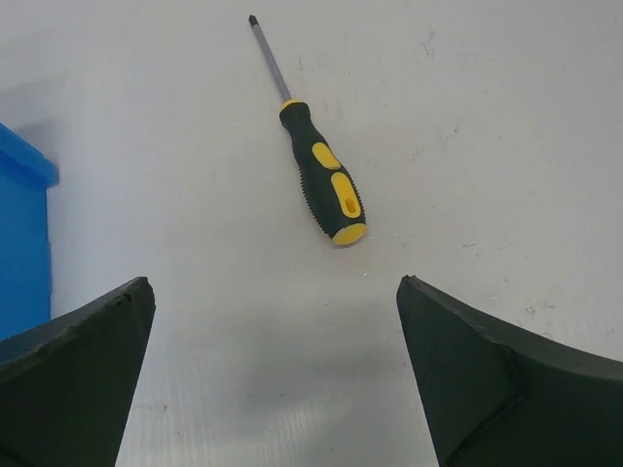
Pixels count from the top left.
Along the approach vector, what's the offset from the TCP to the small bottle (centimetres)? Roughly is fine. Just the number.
Not in the image
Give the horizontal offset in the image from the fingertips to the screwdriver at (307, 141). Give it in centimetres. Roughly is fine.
2 right
